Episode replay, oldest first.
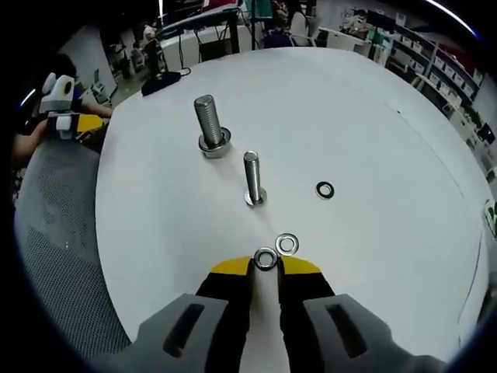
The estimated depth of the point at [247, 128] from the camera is 19.7 centimetres.
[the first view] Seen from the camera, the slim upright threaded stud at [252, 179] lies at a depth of 11.3 centimetres.
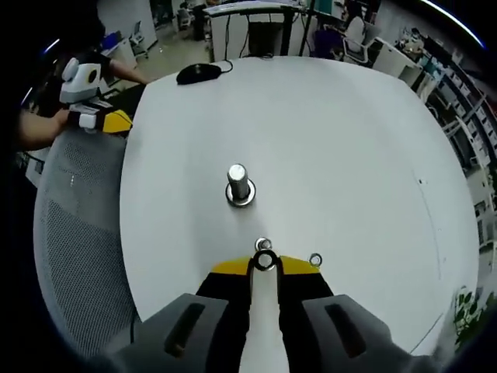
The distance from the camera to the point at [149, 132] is 25.3 centimetres.
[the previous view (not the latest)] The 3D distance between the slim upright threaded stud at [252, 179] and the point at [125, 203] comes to 16.0 centimetres.
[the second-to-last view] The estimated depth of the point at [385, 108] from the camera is 24.3 centimetres.
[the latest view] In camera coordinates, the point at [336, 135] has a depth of 25.9 centimetres.
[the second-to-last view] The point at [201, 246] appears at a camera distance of 12.7 centimetres.
